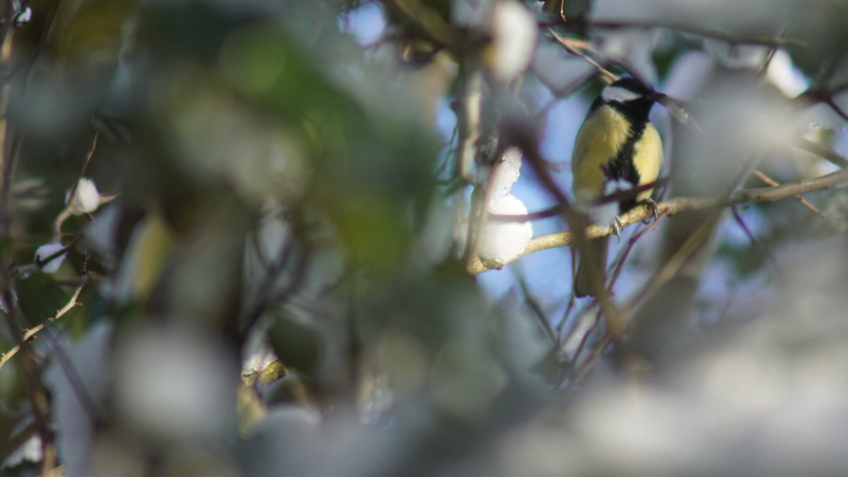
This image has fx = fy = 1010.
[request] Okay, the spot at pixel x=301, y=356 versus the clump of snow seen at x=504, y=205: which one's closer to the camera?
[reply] the spot at pixel x=301, y=356
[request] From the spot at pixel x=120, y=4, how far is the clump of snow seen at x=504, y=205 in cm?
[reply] ~25.8 cm
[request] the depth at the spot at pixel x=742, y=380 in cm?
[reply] ~32.2 cm
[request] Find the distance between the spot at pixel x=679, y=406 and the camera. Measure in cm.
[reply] ~32.1 cm
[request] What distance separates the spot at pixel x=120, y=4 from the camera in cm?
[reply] ~33.5 cm
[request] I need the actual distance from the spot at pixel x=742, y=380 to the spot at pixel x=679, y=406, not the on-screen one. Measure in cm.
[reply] ~2.2 cm
